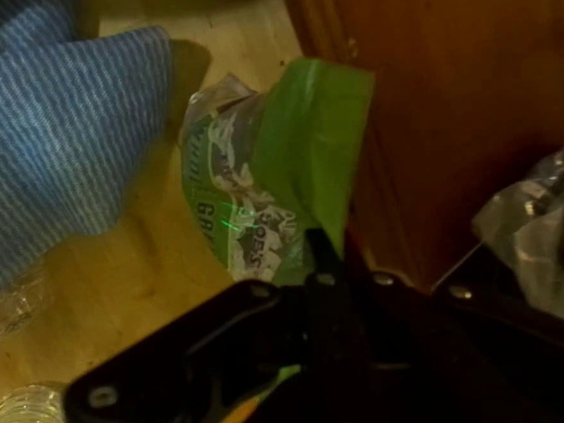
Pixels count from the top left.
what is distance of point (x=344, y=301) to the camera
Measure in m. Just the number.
0.12
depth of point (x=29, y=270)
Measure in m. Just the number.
0.34
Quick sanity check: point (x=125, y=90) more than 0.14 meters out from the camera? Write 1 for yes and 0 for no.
1
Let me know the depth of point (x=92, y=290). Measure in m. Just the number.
0.39
